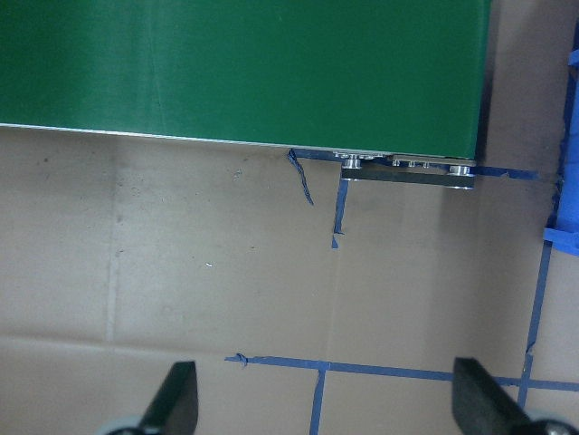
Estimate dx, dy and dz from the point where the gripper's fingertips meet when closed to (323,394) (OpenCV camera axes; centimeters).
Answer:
(2.6, 14.8, 33.0)

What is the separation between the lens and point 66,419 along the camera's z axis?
492mm

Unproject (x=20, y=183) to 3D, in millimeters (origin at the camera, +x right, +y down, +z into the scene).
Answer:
(-301, -38, 466)

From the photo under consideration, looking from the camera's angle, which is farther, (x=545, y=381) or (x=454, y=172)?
(x=545, y=381)

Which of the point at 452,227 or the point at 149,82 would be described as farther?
the point at 452,227

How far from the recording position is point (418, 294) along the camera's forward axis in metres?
0.48

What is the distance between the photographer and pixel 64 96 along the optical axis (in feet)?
1.28

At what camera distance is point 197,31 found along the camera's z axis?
386 mm

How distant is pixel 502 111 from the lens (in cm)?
46.1

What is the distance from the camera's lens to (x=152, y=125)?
0.39m

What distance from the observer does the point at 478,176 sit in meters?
0.47

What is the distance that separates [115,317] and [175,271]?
8.8cm

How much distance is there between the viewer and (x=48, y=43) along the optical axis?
385 mm

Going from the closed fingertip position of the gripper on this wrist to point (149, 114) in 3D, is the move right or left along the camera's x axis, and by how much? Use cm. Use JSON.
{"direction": "left", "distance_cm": 14.3}

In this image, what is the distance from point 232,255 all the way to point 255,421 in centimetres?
19.9

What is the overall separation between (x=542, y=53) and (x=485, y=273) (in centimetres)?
24.8

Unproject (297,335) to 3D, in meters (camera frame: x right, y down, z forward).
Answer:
(0.007, 0.136, 0.483)

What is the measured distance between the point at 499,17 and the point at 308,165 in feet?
0.85

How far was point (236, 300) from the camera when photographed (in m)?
0.48

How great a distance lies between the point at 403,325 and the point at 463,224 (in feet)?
0.44

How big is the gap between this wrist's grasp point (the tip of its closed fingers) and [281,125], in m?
0.27

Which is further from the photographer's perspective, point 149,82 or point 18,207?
point 18,207

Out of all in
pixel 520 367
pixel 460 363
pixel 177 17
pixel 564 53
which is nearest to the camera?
pixel 460 363

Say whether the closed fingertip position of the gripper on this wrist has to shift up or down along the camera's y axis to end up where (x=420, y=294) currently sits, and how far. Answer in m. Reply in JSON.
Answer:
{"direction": "down", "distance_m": 0.030}

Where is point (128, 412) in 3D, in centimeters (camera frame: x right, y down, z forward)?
(-19.1, 22.8, 49.1)

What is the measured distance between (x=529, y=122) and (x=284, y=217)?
0.29 m

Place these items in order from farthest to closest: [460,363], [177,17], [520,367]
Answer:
[520,367] → [177,17] → [460,363]
